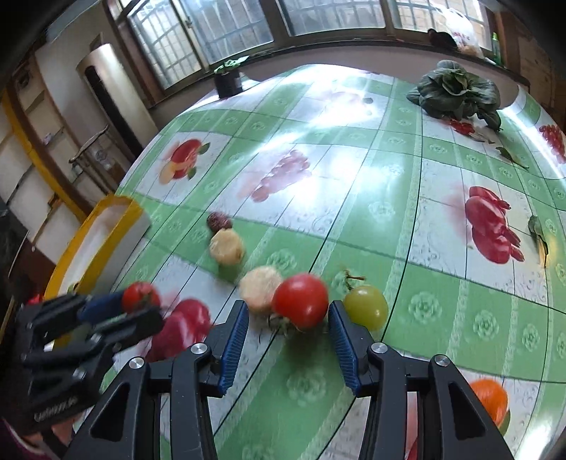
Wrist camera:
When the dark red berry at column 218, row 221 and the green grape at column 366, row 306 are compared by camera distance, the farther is the dark red berry.
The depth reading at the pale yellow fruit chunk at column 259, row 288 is 5.3in.
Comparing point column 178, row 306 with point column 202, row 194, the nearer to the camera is point column 178, row 306.
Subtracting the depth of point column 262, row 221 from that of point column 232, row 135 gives 4.1in.
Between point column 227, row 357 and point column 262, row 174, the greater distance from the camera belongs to point column 262, row 174.
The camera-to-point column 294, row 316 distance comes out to 4.3in.
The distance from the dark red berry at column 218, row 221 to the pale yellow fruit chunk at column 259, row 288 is 3.1in.
